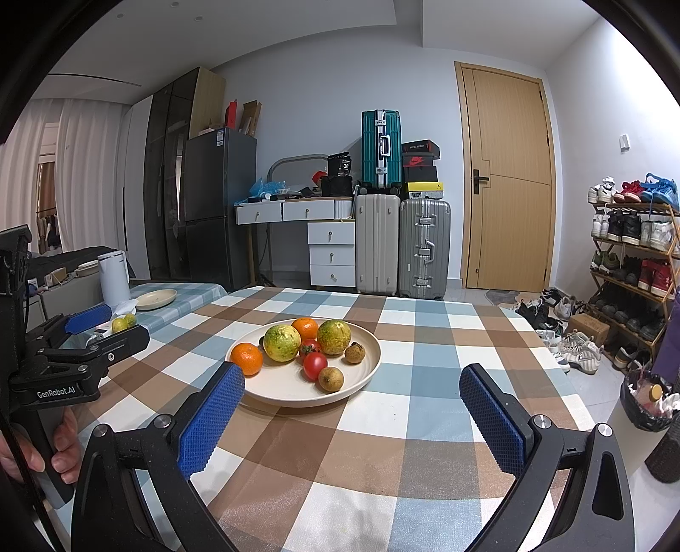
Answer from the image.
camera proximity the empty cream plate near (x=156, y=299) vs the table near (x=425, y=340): The table.
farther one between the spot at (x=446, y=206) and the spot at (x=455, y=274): The spot at (x=455, y=274).
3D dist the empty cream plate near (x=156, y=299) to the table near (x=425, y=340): 3 ft.
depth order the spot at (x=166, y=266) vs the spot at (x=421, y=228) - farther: The spot at (x=166, y=266).
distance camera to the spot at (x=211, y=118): 7 ft.
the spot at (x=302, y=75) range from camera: 6 ft.
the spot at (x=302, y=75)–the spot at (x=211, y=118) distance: 4 ft.
